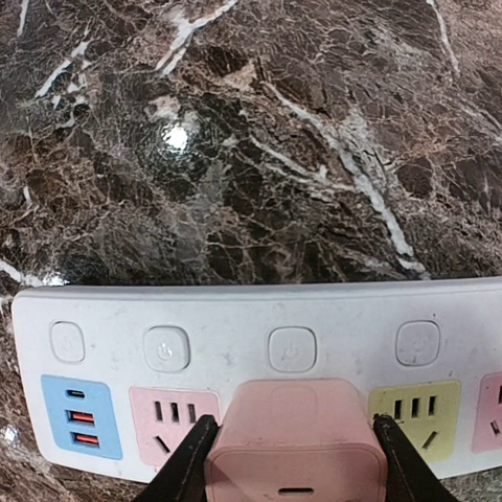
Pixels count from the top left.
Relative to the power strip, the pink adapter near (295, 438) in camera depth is closer.
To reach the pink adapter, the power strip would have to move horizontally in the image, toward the right.
